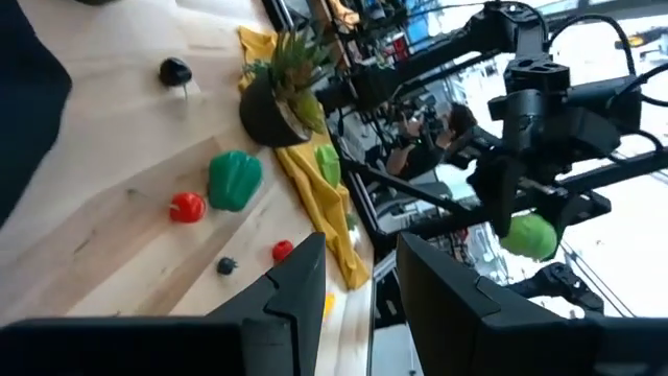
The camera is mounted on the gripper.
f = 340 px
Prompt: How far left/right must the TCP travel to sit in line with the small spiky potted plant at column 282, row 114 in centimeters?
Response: 7 left

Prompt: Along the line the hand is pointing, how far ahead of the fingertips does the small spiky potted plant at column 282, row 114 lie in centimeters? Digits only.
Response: 29

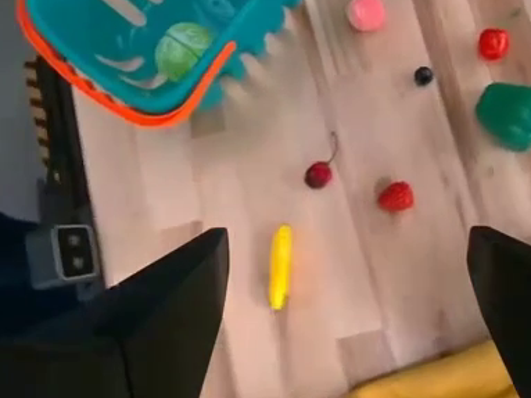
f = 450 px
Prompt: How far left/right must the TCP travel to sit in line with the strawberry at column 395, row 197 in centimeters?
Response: 6 right

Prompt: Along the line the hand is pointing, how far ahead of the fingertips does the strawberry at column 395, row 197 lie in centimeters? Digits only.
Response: 23

